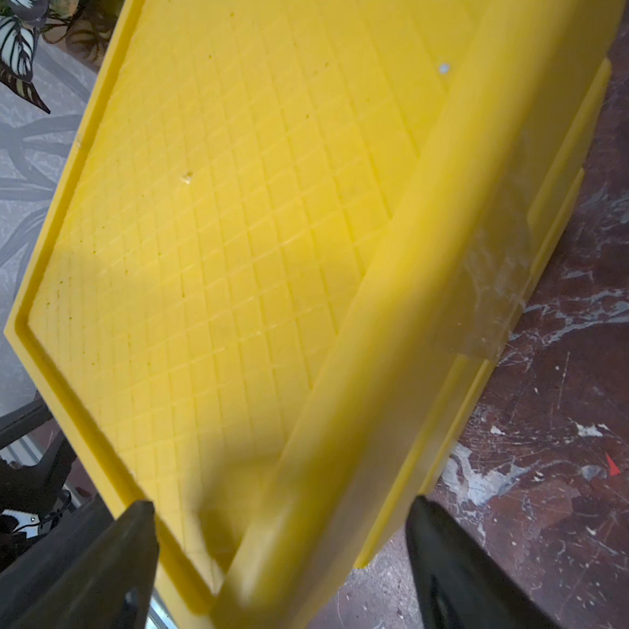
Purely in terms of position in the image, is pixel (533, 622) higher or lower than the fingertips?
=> Lower.
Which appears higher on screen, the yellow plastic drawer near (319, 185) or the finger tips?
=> The yellow plastic drawer near (319, 185).
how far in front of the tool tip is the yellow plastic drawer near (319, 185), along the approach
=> About 3.8 cm.
